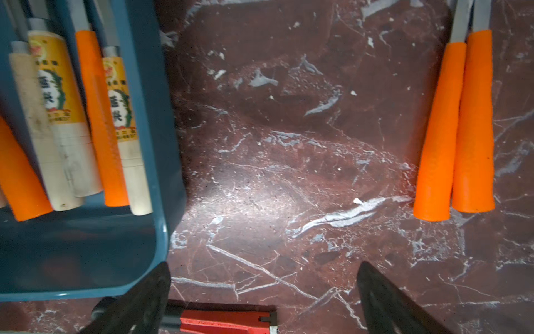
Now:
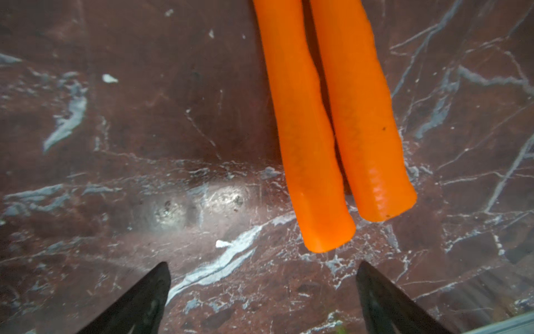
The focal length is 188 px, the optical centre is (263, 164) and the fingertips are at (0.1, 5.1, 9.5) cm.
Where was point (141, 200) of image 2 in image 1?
[331, 157]
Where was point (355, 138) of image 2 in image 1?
[470, 159]
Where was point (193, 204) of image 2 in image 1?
[355, 169]
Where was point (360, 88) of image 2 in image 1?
[480, 133]
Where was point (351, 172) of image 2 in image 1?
[459, 178]
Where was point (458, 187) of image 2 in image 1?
[515, 219]
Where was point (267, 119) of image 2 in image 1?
[416, 136]
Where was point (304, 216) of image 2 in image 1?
[424, 194]
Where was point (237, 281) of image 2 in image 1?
[353, 232]
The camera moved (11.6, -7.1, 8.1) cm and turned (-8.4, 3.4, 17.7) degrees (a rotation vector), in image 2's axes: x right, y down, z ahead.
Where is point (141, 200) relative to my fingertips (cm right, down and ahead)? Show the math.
Same point in image 1: (331, 157)
Lens distortion: small
Corrected for the turn = (331, 157) rotated by (8.4, -3.4, -17.7) degrees = (311, 111)
Disparity in x = 311 − 141 = 170 px
Pixels from centre = 311 − 263 = 48 px
Depth = (focal length × move right − pixels from centre × move ahead) / disparity = (188 × 11.6 − 48 × 8.1) / 170 = (2180.8 − 388.8) / 170 = 1792 / 170 = 10.5 cm
Right of the camera = (x − centre x) × depth / focal length = (141 − 263) × 10.5 / 188 = -6.8 cm
Down from the camera = (y − centre y) × depth / focal length = (200 − 164) × 10.5 / 188 = 2.0 cm
From the fingertips = (right, down, depth) − fingertips = (-6.8, 2.0, 10.5) − (0.1, 5.1, 9.5) = (-6.9, -3.1, 1.0) cm
If I closed now, would that point be between the fingertips? no
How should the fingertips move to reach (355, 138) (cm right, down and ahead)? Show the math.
Same point in image 1: (470, 159)
Lens distortion: small
Corrected for the turn = (470, 159) rotated by (8.4, -3.4, -17.7) degrees = (439, 73)
Disparity in x = 439 − 355 = 84 px
Pixels from centre = 439 − 263 = 176 px
Depth = (focal length × move right − pixels from centre × move ahead) / disparity = (188 × 11.6 − 176 × 8.1) / 84 = (2180.8 − 1425.6) / 84 = 755.2 / 84 = 9.0 cm
Right of the camera = (x − centre x) × depth / focal length = (355 − 263) × 9.0 / 188 = 4.4 cm
Down from the camera = (y − centre y) × depth / focal length = (138 − 164) × 9.0 / 188 = -1.2 cm
From the fingertips = (right, down, depth) − fingertips = (4.4, -1.2, 9.0) − (0.1, 5.1, 9.5) = (4.3, -6.3, -0.5) cm
If I closed now, would that point be between the fingertips? no
